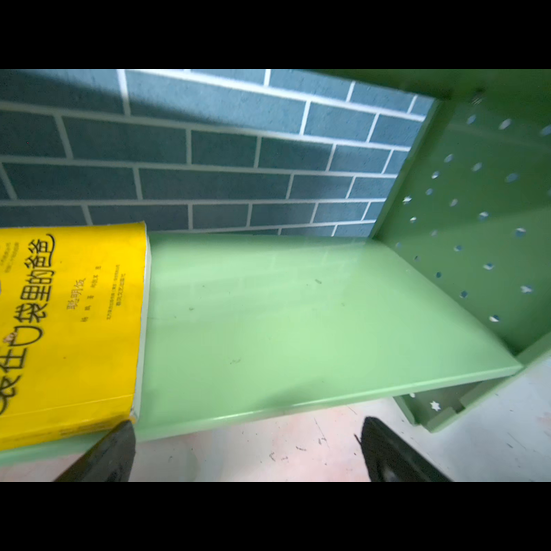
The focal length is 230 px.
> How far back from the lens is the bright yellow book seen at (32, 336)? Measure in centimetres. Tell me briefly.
It's about 10.5 cm away.
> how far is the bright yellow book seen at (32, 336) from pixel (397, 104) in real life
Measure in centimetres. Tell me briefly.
That's roughly 50.2 cm.
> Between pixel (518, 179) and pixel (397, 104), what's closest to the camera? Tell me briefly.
Looks like pixel (518, 179).
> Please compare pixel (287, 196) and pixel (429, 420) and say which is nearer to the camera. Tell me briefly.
It looks like pixel (429, 420) is nearer.
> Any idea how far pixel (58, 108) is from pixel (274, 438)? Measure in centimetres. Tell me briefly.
The distance is about 37.3 cm.
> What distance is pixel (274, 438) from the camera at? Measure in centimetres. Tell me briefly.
Roughly 22.7 cm from the viewpoint.
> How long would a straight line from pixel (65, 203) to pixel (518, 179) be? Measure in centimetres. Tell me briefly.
Estimated: 44.4 cm.
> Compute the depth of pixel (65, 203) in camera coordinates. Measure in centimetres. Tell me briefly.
Maybe 24.8 cm.
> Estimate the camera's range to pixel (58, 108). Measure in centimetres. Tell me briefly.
I'd say 21.1 cm.
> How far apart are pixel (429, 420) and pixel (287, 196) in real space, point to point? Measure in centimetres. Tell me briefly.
Roughly 33.1 cm in a straight line.
